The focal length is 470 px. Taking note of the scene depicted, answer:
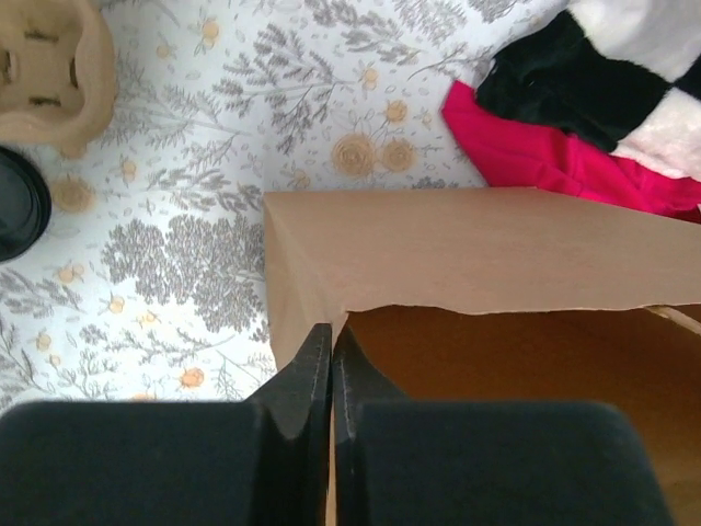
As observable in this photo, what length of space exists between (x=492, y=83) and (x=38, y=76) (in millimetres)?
362

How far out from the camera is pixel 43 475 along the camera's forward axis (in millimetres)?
30

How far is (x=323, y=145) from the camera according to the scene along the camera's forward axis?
1.369 feet

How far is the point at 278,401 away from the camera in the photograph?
83mm

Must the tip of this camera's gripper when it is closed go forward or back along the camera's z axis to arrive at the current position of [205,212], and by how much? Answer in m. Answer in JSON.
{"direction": "forward", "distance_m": 0.257}

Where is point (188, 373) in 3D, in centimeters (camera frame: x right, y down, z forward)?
(-14.8, 10.1, 42.6)

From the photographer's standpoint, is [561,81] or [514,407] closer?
[514,407]

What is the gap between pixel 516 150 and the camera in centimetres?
44.0

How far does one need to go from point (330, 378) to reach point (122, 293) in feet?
1.171

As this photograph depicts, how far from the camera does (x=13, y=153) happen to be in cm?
34.8

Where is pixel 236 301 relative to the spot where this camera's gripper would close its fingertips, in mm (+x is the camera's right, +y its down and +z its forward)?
(-99, 15, 275)

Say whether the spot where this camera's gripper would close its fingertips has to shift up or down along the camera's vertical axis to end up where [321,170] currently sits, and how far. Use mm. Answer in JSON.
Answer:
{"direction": "up", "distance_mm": 103}

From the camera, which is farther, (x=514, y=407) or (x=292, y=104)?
(x=292, y=104)

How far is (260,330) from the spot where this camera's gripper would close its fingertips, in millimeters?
298

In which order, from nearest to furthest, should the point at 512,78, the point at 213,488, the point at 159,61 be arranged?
the point at 213,488, the point at 159,61, the point at 512,78

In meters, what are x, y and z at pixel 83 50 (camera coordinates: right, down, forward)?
(-0.178, -0.141, 0.309)

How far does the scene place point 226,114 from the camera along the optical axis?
1.303 ft

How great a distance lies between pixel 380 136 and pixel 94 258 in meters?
0.270

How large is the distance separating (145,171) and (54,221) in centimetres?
8.5

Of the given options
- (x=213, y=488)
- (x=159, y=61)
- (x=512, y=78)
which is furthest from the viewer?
(x=512, y=78)

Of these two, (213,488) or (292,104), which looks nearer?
(213,488)

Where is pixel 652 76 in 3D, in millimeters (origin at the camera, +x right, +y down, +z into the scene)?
(244, -151, 383)

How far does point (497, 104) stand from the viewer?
422mm

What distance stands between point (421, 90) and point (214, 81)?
0.594ft

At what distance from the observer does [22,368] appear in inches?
15.63

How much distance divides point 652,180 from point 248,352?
42.5 cm

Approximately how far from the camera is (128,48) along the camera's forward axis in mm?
374
